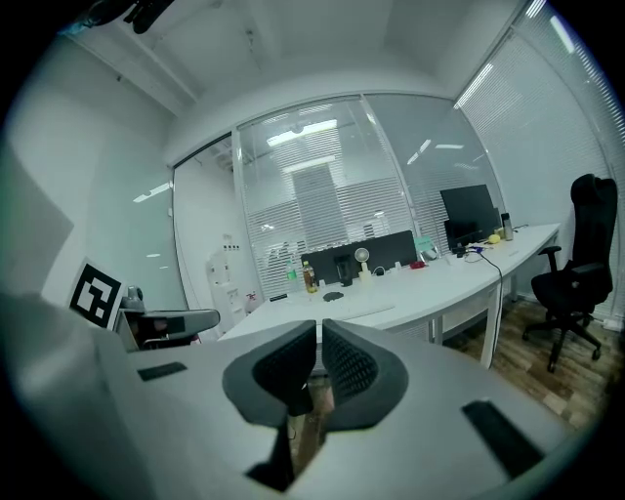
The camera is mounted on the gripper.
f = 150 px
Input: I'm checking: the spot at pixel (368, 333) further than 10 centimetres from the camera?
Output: nope
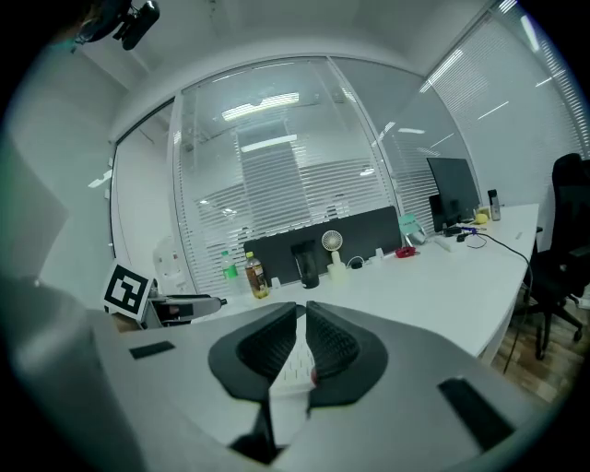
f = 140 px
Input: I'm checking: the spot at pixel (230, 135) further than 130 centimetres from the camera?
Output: nope
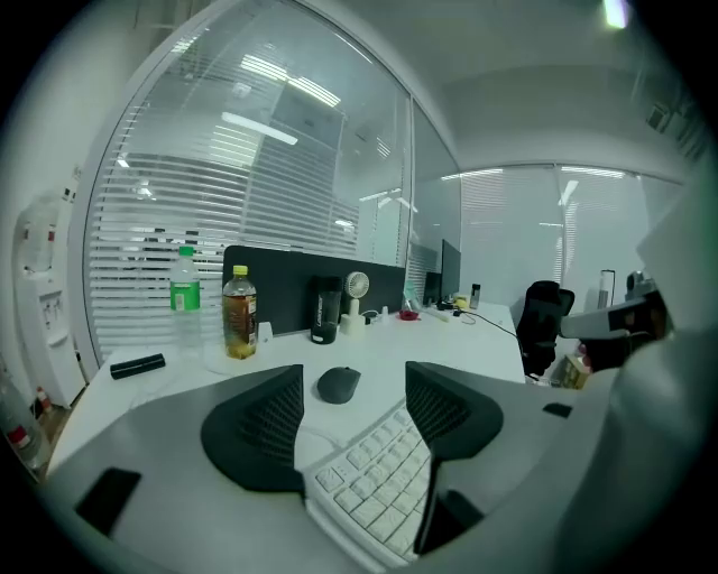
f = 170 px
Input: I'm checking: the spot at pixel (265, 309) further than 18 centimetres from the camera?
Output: yep
